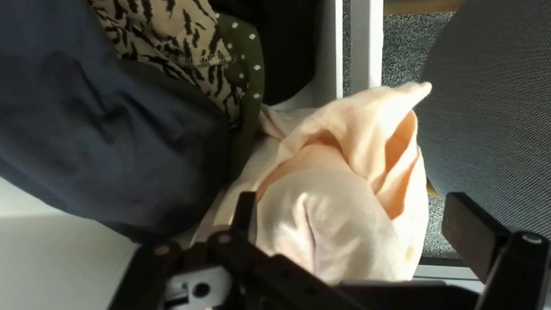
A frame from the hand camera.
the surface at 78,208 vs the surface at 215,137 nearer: the surface at 78,208
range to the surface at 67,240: 0.292 meters
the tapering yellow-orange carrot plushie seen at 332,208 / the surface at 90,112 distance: not visible
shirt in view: Y
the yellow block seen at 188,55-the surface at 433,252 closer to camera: can't see any yellow block
